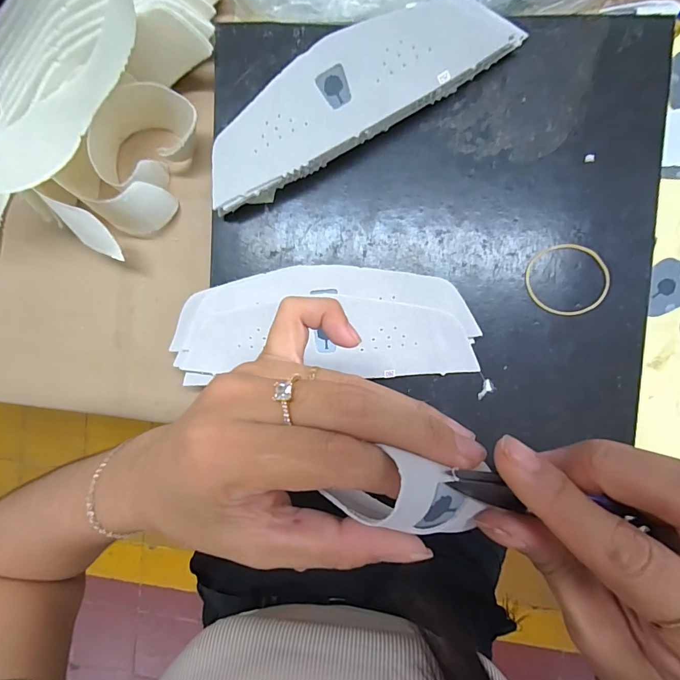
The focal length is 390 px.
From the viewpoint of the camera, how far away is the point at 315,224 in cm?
27.8

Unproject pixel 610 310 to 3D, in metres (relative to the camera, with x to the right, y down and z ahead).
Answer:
(0.178, -0.019, 0.263)

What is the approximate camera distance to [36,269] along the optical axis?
0.31 metres

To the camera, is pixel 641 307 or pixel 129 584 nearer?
pixel 641 307

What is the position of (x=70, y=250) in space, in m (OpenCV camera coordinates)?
(-0.218, -0.072, 0.308)

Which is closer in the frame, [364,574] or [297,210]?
[297,210]

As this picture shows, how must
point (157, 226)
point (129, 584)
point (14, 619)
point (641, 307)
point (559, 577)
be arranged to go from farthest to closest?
point (129, 584) → point (157, 226) → point (641, 307) → point (14, 619) → point (559, 577)

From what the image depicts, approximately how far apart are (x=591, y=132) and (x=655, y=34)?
0.223 feet

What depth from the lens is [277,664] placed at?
0.21 m

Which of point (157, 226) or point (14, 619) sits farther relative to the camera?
point (157, 226)

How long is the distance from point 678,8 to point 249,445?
38.8 centimetres

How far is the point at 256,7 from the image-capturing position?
283mm

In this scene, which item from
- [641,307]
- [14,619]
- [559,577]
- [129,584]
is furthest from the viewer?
[129,584]

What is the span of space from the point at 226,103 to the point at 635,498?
31.8 centimetres

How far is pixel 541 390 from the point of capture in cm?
26.7

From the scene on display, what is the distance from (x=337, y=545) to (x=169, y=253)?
26.6cm

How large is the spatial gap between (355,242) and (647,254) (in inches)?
7.52

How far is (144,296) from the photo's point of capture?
1.013 feet

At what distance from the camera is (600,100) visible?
0.26 metres

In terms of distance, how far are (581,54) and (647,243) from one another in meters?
0.13

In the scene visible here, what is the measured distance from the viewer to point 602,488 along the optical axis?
0.12 metres

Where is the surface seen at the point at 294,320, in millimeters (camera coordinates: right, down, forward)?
(-19, -8, 160)

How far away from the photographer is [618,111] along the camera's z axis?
26.4cm
